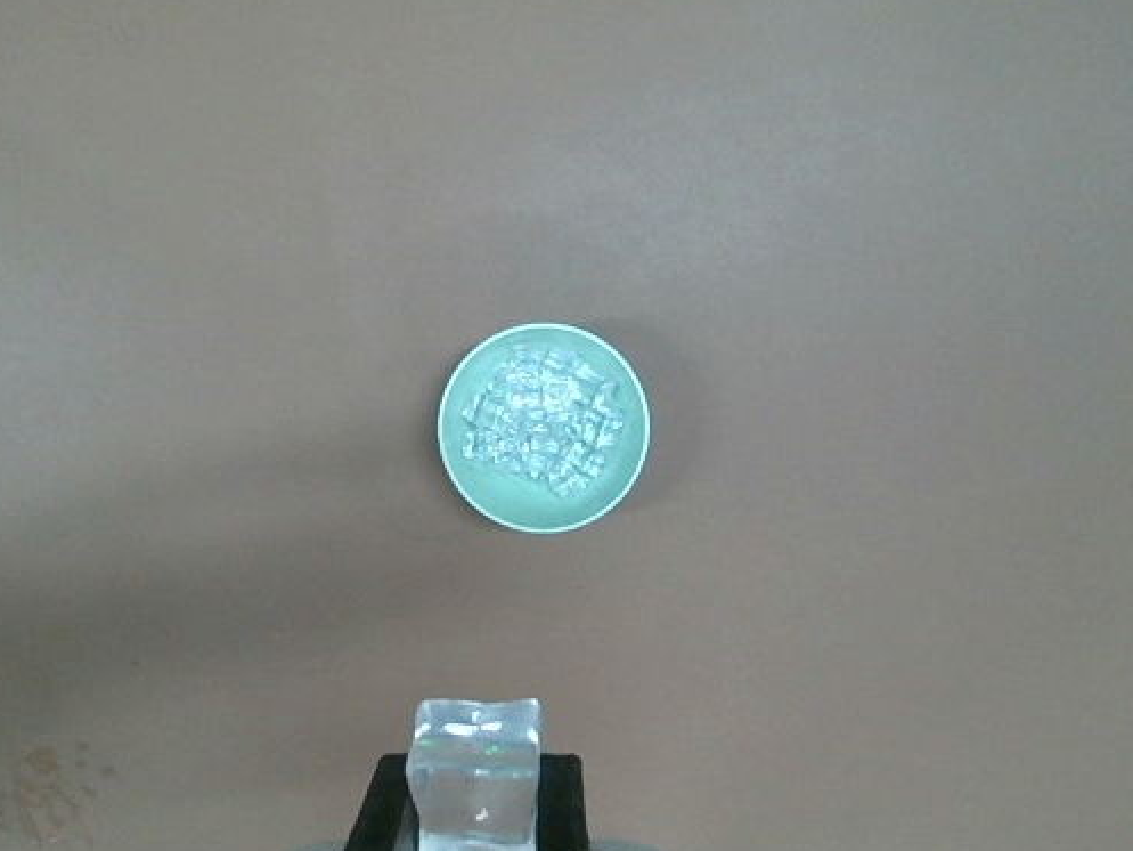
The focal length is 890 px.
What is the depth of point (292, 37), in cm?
56.2
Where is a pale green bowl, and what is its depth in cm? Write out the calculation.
Position in the image: (518, 503)
Opposite edges: (438, 428), (648, 428)
Apparent size = 648 - 438 = 210 px
Real size ≈ 13.5 cm
Distance from the camera = focal length · real size / apparent size = 890 · 13.5 / 210 = 57.2 cm
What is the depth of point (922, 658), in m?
0.642
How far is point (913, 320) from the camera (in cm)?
59.3
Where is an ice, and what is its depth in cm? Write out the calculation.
Position in the image: (473, 765)
Opposite edges: (411, 789), (536, 789)
Apparent size = 536 - 411 = 125 px
Real size ≈ 2.1 cm
Distance from the camera = focal length · real size / apparent size = 890 · 2.1 / 125 = 15.0 cm
